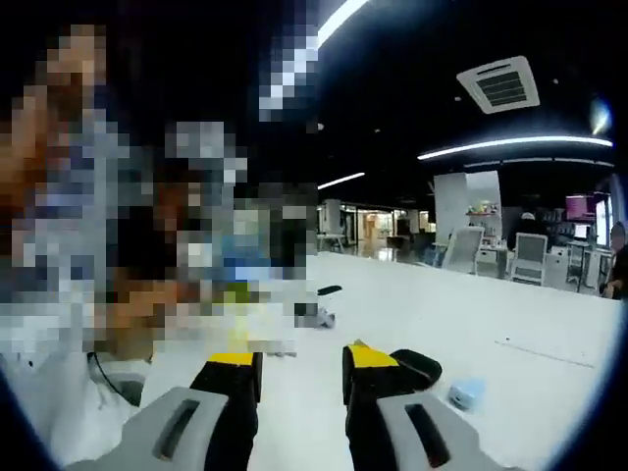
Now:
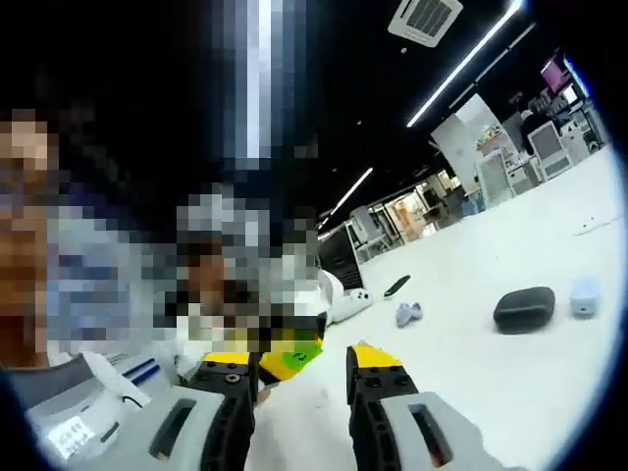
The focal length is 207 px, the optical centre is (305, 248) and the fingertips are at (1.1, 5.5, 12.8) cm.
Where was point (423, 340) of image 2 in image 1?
[324, 346]
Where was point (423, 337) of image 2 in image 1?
[323, 344]
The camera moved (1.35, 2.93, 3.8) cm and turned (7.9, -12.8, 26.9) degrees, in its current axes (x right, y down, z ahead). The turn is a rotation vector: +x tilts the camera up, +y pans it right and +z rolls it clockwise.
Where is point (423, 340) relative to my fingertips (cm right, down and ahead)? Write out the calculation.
Same point in image 1: (324, 346)
Lens distortion: too large to triangulate
Depth ~ 25.9 cm
Right of the camera ~ 18.1 cm
Down from the camera ~ 14.1 cm
From the fingertips = (right, down, depth) - fingertips = (18.1, 14.1, 25.9) - (1.1, 5.5, 12.8) = (17.0, 8.6, 13.1) cm
Is that point where the fingertips would close? no
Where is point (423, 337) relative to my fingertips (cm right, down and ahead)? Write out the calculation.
Same point in image 1: (323, 344)
Lens distortion: too large to triangulate
Depth ~ 26.7 cm
Right of the camera ~ 18.5 cm
Down from the camera ~ 14.0 cm
From the fingertips = (right, down, depth) - fingertips = (18.5, 14.0, 26.7) - (1.1, 5.5, 12.8) = (17.4, 8.5, 13.9) cm
Is that point where the fingertips would close? no
